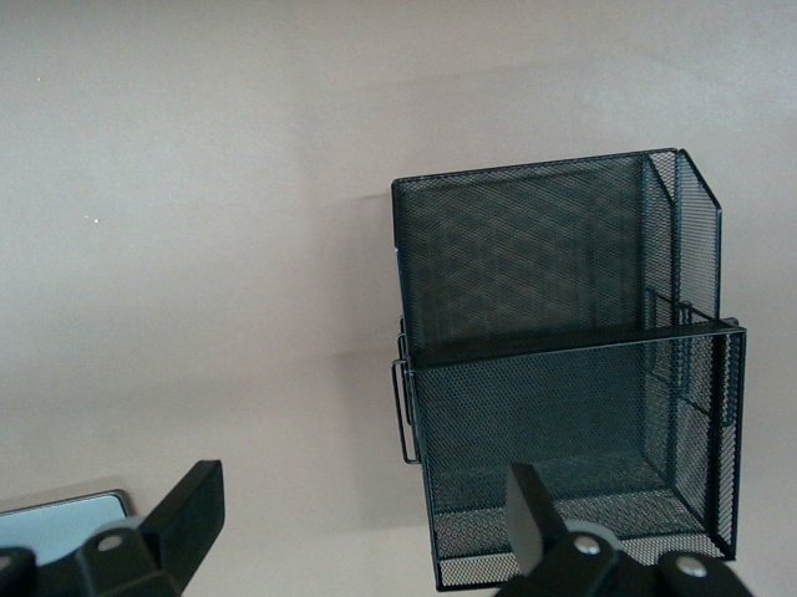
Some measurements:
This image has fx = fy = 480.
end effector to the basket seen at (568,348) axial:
7.1 inches
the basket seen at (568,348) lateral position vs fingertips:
5.2 inches right
